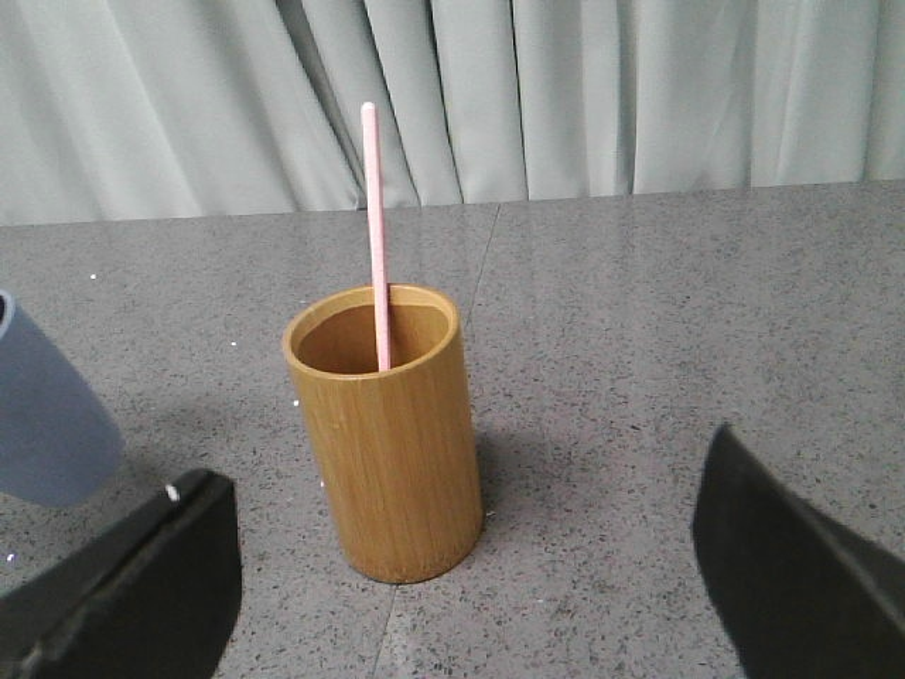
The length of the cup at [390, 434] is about 15.0 cm.
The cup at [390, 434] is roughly 7.5 cm across.
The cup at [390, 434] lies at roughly 30.3 cm from the camera.
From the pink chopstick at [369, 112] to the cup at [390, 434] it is 15.4 cm.
